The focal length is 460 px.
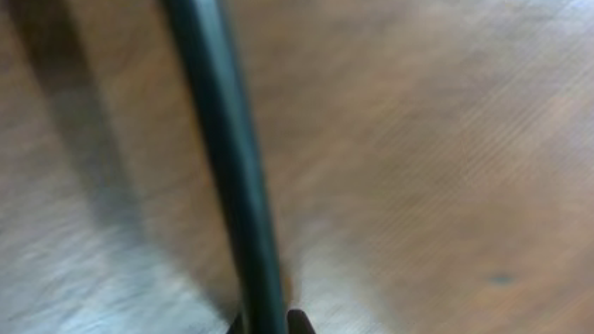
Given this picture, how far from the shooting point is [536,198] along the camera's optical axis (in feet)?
0.317

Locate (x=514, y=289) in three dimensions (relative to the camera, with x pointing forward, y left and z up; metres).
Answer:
(0.113, -0.053, -0.030)

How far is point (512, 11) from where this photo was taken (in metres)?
0.072

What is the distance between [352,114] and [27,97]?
0.156 ft

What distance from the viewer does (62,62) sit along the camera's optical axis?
0.195 ft

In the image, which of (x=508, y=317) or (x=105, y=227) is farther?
(x=508, y=317)

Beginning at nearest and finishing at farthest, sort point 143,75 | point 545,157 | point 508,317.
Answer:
1. point 143,75
2. point 545,157
3. point 508,317

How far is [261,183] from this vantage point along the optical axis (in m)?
0.076

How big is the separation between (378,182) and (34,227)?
0.058 m

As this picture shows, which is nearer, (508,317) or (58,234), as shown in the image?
(58,234)

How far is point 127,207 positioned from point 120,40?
28mm

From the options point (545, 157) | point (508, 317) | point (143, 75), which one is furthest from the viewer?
point (508, 317)

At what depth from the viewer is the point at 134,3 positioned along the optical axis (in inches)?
2.28

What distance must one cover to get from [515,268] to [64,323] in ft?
0.322

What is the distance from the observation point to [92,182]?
70mm

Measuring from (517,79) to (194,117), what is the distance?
0.178ft

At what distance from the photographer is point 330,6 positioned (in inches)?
2.52

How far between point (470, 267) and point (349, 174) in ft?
0.142

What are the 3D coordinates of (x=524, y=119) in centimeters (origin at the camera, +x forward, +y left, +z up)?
(8.4, -4.1, 0.9)

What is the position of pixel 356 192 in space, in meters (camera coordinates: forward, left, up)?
(0.084, -0.011, -0.005)

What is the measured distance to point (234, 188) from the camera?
74mm

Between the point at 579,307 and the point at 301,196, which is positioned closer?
the point at 301,196

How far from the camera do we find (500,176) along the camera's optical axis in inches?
3.56
